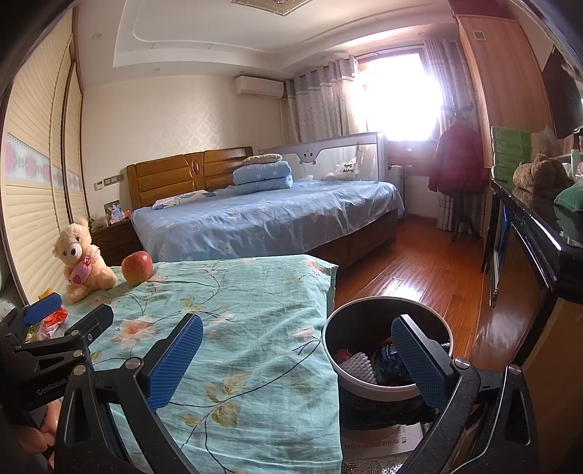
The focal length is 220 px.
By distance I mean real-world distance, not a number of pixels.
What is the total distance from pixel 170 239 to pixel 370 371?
712 millimetres

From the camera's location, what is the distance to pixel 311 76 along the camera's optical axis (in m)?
2.643

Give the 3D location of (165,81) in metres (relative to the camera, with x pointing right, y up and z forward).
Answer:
(-1.691, 2.198, 1.909)

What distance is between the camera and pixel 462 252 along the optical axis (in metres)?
1.507

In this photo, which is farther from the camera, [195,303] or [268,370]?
[195,303]

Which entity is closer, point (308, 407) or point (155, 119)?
point (308, 407)

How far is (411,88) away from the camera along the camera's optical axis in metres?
1.863

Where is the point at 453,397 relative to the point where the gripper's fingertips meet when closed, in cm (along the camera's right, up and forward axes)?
(4.9, -1.0, -8.3)

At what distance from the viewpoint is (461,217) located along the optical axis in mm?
1856

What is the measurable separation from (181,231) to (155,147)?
2.233 m

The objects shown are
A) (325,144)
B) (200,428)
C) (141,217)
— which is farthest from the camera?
(325,144)

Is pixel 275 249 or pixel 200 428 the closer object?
pixel 200 428

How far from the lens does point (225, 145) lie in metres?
2.756

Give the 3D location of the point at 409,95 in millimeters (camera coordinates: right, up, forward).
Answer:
(1335, 1819, 1920)

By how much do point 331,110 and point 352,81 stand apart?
0.532m

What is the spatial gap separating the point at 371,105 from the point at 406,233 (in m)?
1.736

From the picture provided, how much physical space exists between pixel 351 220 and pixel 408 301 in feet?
3.125

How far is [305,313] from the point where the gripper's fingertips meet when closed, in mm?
206

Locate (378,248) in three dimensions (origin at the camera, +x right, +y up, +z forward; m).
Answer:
(0.680, 0.016, 1.767)

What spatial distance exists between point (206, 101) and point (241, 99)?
1.891 ft

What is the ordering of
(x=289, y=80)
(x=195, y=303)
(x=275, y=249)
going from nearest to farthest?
(x=195, y=303) < (x=275, y=249) < (x=289, y=80)

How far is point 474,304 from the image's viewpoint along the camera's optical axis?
0.912 meters

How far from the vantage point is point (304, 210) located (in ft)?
3.356

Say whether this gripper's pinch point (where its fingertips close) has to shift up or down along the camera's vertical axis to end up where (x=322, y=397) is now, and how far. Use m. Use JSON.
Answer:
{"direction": "down", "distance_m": 0.113}

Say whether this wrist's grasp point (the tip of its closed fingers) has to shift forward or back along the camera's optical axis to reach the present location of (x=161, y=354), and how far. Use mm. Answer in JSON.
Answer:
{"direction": "back", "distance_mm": 57}

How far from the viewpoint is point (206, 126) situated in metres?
2.493

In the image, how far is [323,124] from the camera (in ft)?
9.305
